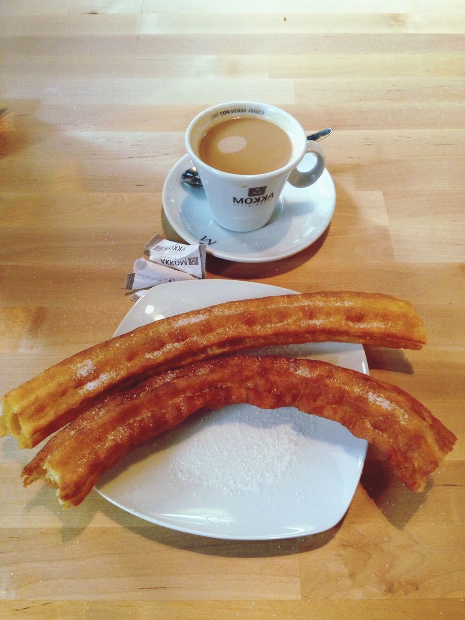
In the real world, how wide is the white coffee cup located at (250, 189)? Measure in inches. Somewhere near 4 inches.
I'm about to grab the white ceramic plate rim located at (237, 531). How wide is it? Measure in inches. About 7 inches across.
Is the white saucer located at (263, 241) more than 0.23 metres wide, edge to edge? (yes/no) No.
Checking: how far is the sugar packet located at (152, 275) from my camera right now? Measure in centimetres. It's about 42 centimetres away.
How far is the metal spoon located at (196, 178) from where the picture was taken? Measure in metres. 0.45 metres, roughly.
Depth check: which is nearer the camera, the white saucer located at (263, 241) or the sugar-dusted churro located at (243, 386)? The sugar-dusted churro, by the look of it.
